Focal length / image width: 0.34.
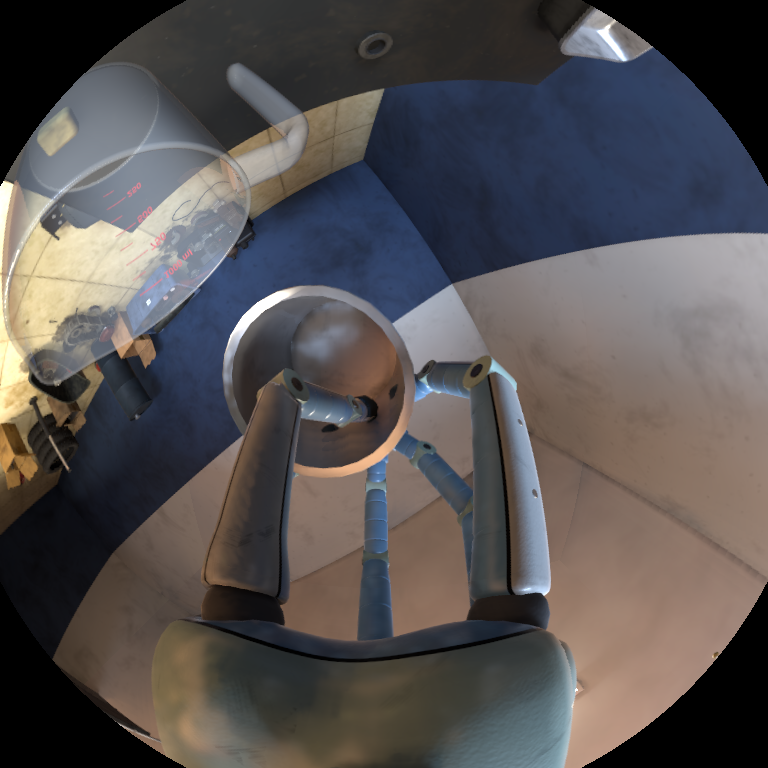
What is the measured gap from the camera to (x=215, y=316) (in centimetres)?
160.1

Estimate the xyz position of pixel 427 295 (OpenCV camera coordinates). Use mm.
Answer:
(336, -683, 1910)

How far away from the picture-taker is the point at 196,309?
155.0 cm

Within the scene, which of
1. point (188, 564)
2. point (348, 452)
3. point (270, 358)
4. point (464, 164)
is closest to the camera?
point (348, 452)

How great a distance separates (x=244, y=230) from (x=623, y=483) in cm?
313.2

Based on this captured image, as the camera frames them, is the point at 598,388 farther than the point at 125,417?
No

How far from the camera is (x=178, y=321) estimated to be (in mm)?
1529

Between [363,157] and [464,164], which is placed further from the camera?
[363,157]

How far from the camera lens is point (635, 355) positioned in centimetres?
76.0

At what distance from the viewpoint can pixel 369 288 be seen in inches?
71.24

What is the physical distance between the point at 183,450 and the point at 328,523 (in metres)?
1.473

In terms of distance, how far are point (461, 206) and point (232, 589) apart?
5.356 feet

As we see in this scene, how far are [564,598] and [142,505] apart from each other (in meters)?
3.726

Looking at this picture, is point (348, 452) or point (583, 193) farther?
point (583, 193)

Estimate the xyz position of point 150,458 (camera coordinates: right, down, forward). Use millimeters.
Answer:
(-2167, 691, 1654)

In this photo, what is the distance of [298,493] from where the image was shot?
6.634ft

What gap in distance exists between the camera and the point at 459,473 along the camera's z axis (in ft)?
7.633

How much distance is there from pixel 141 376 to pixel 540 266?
2.899 m

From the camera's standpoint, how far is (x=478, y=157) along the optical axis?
823 mm

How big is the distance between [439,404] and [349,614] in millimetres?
2014

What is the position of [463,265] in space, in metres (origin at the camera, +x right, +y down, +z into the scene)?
(0.550, -0.821, 1.617)

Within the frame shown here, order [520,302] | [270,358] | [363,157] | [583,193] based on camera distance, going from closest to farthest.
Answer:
[270,358]
[583,193]
[520,302]
[363,157]

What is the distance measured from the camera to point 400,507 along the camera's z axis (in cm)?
226.7
